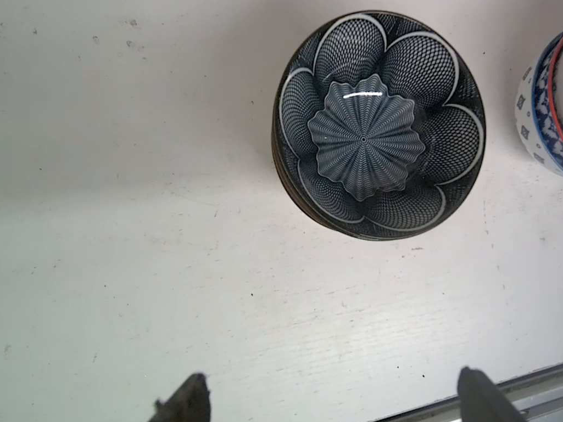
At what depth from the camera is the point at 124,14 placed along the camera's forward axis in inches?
10.89

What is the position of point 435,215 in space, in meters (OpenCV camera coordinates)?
(0.081, 0.002, 0.183)

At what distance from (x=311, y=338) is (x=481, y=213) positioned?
17.3cm

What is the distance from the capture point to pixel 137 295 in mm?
281

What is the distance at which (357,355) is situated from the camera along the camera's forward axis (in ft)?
0.951

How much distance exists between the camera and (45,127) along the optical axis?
275 millimetres

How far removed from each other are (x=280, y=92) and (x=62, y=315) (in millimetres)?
209

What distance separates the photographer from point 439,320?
0.968 ft

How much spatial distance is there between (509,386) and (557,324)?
0.068 metres

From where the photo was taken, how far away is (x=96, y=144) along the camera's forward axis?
10.92 inches

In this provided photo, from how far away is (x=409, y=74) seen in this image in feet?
0.689

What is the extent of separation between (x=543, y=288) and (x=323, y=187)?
0.807 feet

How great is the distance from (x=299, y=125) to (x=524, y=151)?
0.230 m

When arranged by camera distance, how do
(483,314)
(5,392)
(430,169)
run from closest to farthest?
1. (430,169)
2. (5,392)
3. (483,314)

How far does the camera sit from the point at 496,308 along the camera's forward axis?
0.982 feet

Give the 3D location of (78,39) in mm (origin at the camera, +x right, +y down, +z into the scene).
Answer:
(-139, -113, 275)

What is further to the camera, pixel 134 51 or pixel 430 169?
pixel 134 51

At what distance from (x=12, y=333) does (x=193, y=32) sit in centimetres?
22.4

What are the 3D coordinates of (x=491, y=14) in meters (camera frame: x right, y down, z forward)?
(0.189, -0.166, 0.296)

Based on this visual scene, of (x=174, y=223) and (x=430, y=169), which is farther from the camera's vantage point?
(x=174, y=223)

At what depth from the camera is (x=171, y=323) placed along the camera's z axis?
28.2 cm

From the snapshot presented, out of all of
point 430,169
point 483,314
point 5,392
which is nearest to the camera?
point 430,169

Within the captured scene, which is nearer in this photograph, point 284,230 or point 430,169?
point 430,169
